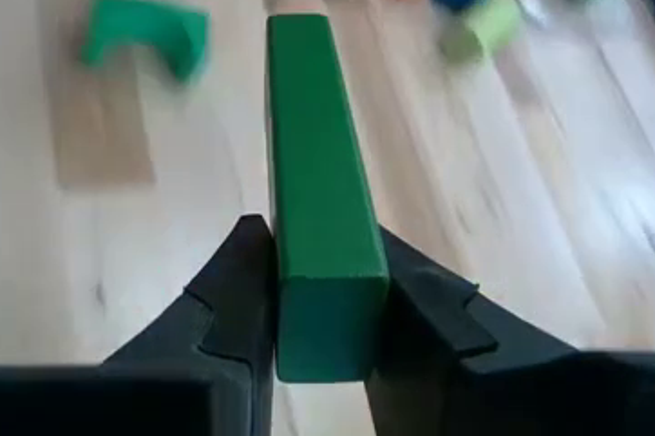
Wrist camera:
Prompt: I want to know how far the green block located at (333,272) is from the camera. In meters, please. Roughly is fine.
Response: 0.08

